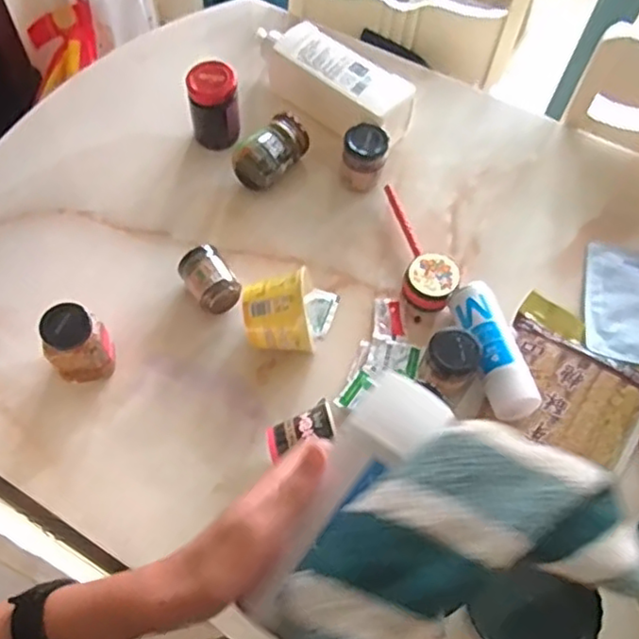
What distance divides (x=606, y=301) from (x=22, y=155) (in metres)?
0.805

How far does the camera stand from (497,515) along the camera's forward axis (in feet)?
1.040

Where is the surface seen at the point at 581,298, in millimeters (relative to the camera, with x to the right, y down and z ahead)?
(320, -19, 840)

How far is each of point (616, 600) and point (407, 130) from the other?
2.149 feet

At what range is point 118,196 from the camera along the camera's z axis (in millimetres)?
888

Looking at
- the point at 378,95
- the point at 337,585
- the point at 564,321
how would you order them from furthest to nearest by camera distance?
1. the point at 378,95
2. the point at 564,321
3. the point at 337,585

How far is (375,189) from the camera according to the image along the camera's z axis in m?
0.896

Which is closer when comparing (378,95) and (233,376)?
(233,376)

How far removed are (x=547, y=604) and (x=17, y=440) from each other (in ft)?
2.003

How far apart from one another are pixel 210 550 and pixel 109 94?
0.845 metres

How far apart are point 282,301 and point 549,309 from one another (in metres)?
0.332

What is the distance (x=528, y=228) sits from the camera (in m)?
0.888

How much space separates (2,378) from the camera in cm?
73.4

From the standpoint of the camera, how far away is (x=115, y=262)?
833 millimetres

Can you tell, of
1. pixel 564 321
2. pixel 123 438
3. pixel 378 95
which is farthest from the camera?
pixel 378 95

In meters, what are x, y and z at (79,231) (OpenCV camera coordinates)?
(-0.327, -0.116, 0.856)

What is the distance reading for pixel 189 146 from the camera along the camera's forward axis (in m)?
0.945

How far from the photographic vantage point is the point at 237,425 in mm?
744

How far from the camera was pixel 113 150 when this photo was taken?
93.5 centimetres

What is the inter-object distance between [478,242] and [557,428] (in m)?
0.268

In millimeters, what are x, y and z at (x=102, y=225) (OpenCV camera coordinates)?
(-298, -126, 868)

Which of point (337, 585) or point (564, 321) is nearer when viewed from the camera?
point (337, 585)
